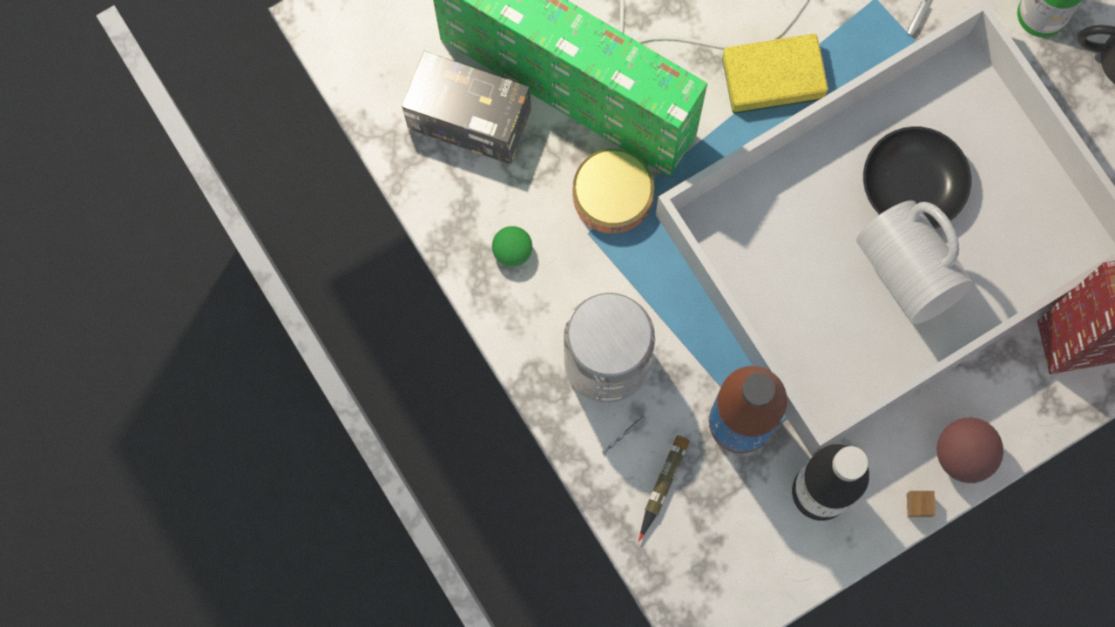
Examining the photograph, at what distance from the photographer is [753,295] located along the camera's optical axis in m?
2.142

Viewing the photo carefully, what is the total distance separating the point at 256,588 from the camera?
2.832 meters

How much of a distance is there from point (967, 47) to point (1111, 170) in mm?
200

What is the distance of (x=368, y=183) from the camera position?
294.6cm

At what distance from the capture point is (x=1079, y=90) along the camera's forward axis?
2190 millimetres

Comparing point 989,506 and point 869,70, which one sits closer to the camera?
point 869,70

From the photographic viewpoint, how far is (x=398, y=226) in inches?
115.48

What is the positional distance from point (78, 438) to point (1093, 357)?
146.3 centimetres

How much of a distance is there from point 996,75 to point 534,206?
1.680ft

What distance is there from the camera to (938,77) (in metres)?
2.189

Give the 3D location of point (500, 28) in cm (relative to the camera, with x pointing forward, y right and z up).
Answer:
(203.7, -5.7, 28.3)

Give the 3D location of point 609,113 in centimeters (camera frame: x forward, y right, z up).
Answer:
(208.7, 5.3, 20.3)

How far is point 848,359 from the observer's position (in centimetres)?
212.8

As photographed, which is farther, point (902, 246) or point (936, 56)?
point (936, 56)

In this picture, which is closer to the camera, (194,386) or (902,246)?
(902,246)

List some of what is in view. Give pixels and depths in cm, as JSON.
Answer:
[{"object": "mug", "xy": [915, 259], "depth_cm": 205.0}, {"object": "block", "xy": [921, 503], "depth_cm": 207.8}]

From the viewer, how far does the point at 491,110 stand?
2106 millimetres

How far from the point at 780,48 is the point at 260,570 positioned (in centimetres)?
112.7
